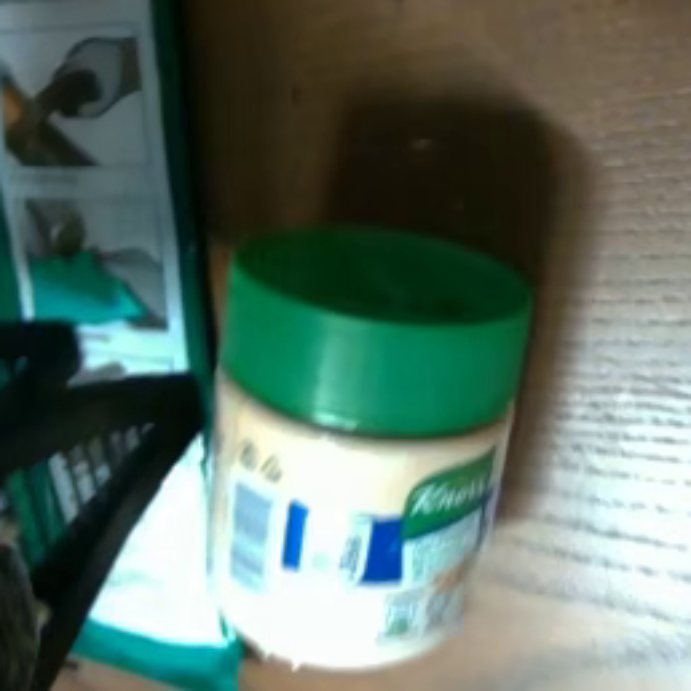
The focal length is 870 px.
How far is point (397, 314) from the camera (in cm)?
16.3
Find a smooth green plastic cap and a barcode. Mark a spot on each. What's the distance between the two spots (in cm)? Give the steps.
Smooth green plastic cap: pixel (376, 317), depth ≈ 16.2 cm
Barcode: pixel (253, 507), depth ≈ 17.5 cm
Gap across the image ≈ 4.7 cm
Depth gap = 17.5 - 16.2 = 1.3 cm
Total distance = √(gap across the image² + depth gap²) = √(4.7² + 1.3²) = 4.9 cm
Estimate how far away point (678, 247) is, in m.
0.196
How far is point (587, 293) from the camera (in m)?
0.207
